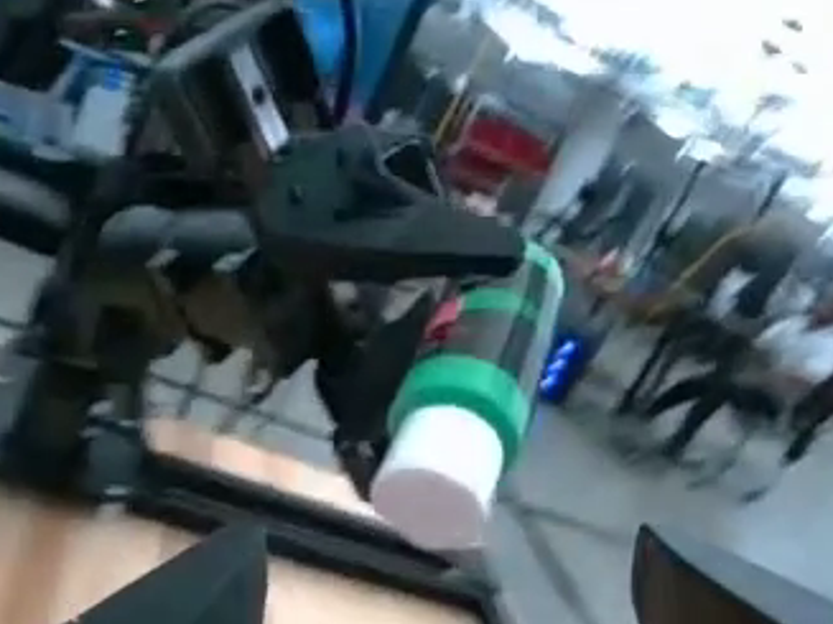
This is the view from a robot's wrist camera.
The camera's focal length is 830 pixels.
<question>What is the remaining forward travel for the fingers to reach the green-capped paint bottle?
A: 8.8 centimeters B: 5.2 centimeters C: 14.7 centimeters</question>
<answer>A: 8.8 centimeters</answer>
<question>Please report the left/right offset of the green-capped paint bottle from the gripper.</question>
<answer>1.0 centimeters to the right</answer>
